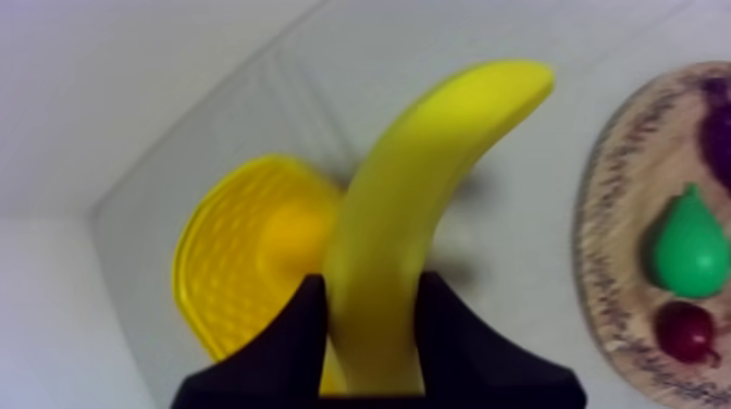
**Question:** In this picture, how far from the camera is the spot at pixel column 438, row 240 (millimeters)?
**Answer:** Approximately 384 mm.

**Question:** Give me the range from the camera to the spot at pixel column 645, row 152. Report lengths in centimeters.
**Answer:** Approximately 30.7 cm.

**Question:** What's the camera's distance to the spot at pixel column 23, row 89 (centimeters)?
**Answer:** Approximately 32.0 cm.

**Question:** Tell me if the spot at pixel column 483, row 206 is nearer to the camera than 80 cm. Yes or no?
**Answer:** Yes.

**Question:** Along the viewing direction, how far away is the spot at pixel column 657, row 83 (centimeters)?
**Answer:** Approximately 29.7 cm.

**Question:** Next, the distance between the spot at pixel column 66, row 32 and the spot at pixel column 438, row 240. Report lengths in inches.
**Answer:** Approximately 16.3 in.

